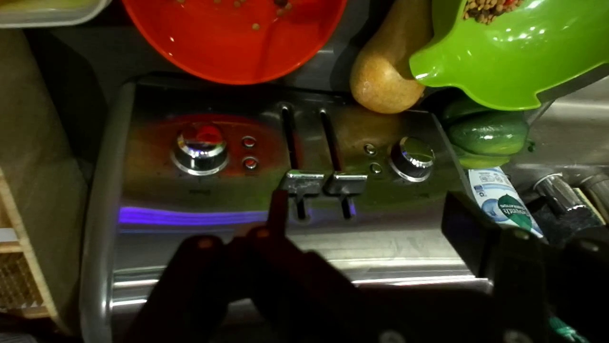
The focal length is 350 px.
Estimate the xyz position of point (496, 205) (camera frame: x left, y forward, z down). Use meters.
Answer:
(-0.213, 0.388, 0.037)

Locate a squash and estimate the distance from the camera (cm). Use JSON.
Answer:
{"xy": [387, 85], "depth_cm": 27.1}

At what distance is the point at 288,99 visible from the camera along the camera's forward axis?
0.960 ft

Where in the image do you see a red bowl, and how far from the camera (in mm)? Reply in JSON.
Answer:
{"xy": [233, 38], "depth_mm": 264}

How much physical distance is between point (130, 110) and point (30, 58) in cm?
9.6

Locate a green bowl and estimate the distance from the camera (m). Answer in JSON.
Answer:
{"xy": [505, 62], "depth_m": 0.281}

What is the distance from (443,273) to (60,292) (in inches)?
12.63

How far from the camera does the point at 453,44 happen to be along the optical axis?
262 mm

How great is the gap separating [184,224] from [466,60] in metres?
0.233

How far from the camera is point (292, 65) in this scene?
0.250m

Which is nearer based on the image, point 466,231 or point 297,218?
point 466,231

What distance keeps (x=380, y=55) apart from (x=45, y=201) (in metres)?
0.293

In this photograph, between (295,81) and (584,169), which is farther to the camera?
(584,169)

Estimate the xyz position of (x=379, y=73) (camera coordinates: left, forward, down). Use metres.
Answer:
(-0.058, 0.269, -0.076)

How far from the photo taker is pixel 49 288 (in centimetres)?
28.8

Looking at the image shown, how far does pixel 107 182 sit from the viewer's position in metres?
0.216

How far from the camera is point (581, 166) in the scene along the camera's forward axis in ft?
1.782

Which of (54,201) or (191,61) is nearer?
(191,61)

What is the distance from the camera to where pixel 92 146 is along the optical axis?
0.345 metres

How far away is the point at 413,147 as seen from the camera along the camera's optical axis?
0.904ft
